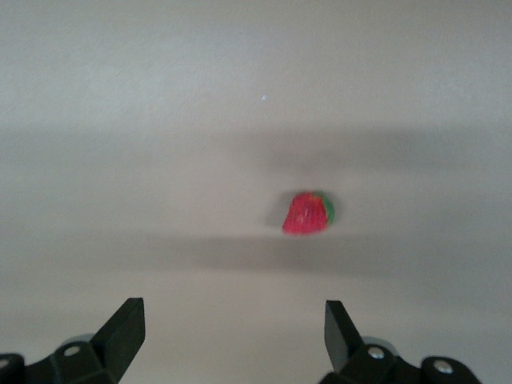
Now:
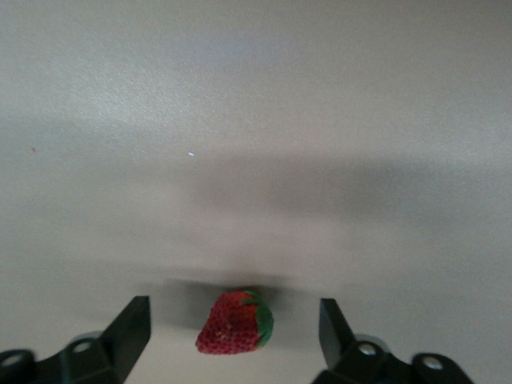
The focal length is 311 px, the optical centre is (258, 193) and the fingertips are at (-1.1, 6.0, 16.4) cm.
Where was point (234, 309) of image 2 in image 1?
[307, 202]
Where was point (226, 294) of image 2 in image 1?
[299, 194]
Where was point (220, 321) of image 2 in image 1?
[298, 209]
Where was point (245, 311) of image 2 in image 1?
[315, 203]
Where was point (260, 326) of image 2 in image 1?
[327, 210]
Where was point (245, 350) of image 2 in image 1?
[317, 229]
